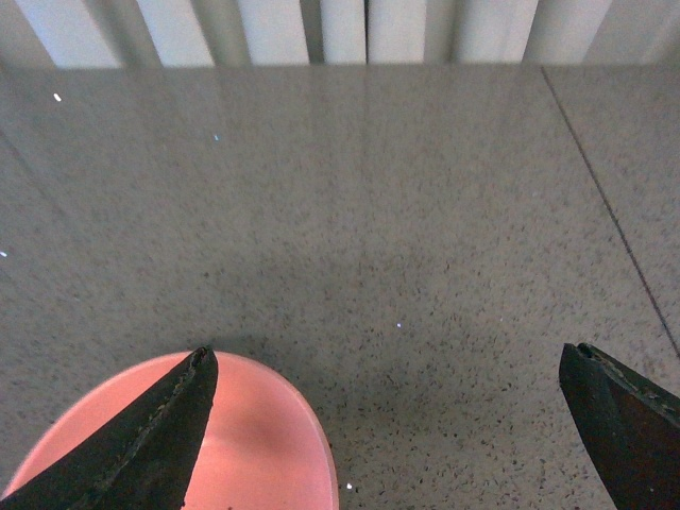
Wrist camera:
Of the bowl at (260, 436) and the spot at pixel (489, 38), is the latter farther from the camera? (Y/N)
Y
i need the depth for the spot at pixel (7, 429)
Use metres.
about 0.250 metres
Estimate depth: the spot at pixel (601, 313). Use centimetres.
about 28.0 centimetres
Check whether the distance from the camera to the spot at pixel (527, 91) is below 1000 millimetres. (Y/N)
Y
